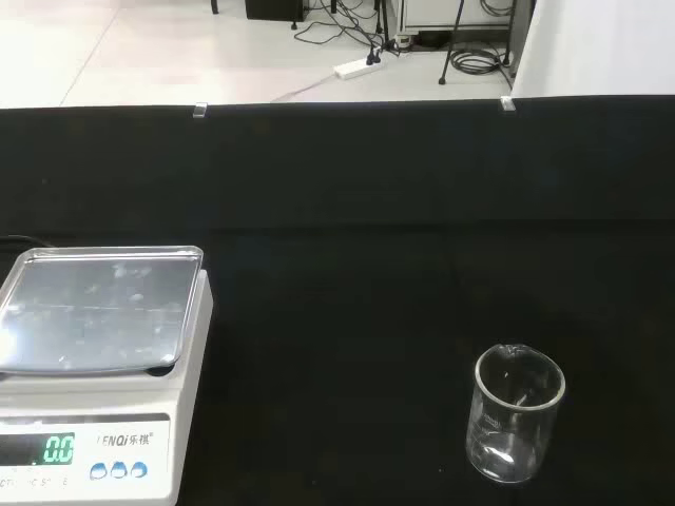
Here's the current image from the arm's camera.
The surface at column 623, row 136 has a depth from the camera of 97 cm.
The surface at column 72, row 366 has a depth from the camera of 55 cm.
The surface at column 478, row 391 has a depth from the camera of 51 cm.
